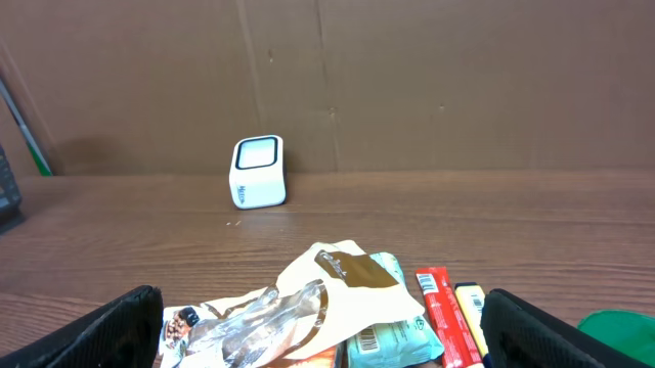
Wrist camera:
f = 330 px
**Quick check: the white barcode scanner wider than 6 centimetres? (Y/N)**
Y.

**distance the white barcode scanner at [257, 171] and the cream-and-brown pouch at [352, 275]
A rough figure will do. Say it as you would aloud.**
Thirty centimetres.

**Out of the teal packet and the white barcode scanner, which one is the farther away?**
The white barcode scanner.

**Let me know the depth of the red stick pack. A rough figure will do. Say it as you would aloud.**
Thirty-one centimetres.

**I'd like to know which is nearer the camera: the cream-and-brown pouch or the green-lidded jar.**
The green-lidded jar.

